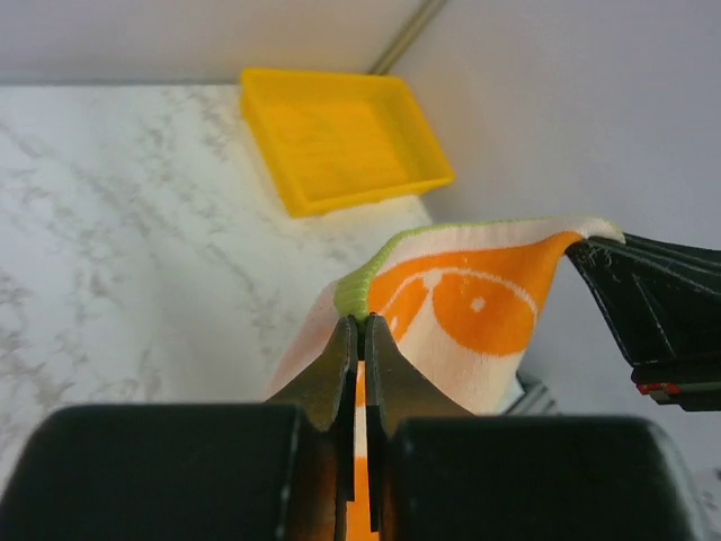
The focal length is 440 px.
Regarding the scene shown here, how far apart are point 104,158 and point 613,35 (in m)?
0.727

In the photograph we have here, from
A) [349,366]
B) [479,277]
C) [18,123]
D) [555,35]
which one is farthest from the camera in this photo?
[555,35]

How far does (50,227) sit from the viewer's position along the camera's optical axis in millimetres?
493

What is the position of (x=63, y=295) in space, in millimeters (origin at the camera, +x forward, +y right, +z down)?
(475, -329, 26)

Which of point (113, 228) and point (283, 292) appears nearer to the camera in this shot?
point (113, 228)

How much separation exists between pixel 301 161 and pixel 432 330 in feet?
1.921

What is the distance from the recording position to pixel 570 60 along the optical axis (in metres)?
0.686

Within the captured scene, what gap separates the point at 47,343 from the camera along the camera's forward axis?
0.451 metres

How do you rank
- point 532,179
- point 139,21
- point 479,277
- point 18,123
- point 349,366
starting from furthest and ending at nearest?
1. point 532,179
2. point 139,21
3. point 18,123
4. point 479,277
5. point 349,366

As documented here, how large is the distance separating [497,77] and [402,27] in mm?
215

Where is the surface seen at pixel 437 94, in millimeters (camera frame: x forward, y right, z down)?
(865, 139, -350)

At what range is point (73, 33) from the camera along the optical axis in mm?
526

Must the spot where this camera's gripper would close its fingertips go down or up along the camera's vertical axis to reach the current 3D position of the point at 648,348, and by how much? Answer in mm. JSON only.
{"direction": "down", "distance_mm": 22}

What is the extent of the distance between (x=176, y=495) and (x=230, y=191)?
2.145 feet

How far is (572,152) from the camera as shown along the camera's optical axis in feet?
2.379

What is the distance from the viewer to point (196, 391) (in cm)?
51.4

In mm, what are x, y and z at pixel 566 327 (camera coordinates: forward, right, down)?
(818, 370, 103)

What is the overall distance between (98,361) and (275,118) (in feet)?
1.528

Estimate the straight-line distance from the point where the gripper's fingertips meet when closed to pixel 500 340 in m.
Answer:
0.103

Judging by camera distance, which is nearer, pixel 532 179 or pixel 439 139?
pixel 532 179

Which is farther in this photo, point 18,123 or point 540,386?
point 540,386

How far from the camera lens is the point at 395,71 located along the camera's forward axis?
0.913m

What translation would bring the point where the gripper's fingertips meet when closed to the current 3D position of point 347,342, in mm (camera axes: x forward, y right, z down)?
(-30, -4, 0)

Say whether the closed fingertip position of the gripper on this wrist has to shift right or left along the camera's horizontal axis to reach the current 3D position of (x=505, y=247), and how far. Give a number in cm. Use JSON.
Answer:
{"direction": "right", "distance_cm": 7.3}

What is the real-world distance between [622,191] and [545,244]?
22.22 inches

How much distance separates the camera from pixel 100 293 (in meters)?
0.496

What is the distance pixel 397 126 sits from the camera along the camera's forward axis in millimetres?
919
